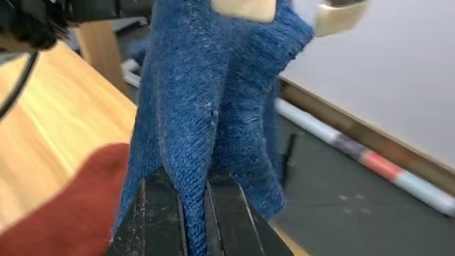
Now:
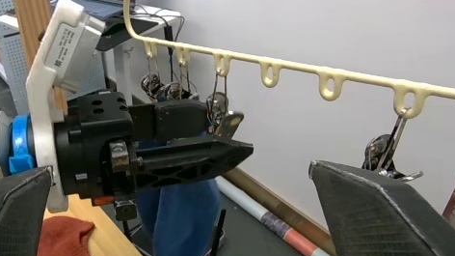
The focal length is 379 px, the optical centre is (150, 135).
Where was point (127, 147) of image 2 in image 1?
moved
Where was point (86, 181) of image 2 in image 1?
moved
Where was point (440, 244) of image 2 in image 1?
on the gripper
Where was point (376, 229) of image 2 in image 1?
on the gripper
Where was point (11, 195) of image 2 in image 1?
on the gripper
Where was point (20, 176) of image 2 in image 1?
on the gripper
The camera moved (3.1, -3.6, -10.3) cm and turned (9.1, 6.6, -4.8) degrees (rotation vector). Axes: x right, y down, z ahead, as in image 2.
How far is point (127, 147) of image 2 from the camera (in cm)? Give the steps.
Same point in image 1: it moved, so can't triangulate
Estimated depth ~ 20.8 cm
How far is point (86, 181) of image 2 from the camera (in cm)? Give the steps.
Same point in image 1: it moved, so can't triangulate
Estimated depth ~ 21.2 cm
